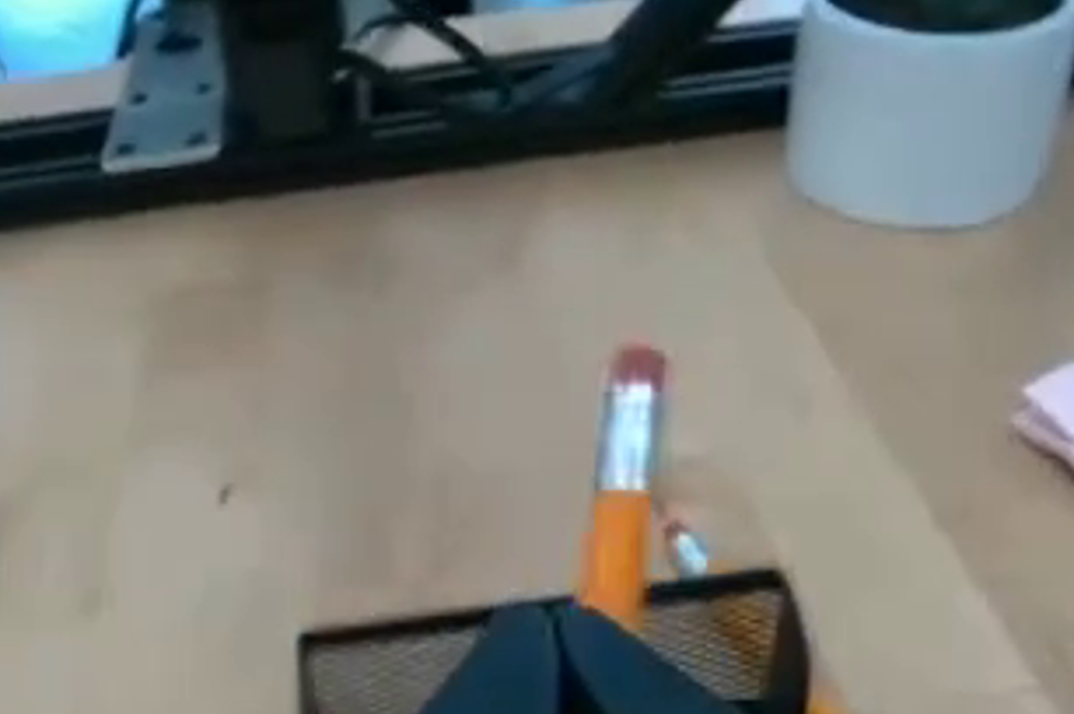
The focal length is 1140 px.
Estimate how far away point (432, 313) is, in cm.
40.9
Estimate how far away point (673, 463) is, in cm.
33.7
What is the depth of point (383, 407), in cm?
37.1
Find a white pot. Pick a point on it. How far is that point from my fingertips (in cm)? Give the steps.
Where the fingertips would meet: at (541, 644), depth ~ 11.0 cm
White pot: at (928, 106), depth ~ 39.2 cm
Ahead = object depth - fingertip depth = 39.2 - 11.0 = 28.2 cm
Right of the fingertips ~ 16.1 cm
Down from the fingertips ~ -13.7 cm
Straight-line distance = sqrt(ahead**2 + right**2 + down**2) = sqrt(28.2**2 + 16.1**2 + (-13.7)**2) = 35.2 cm
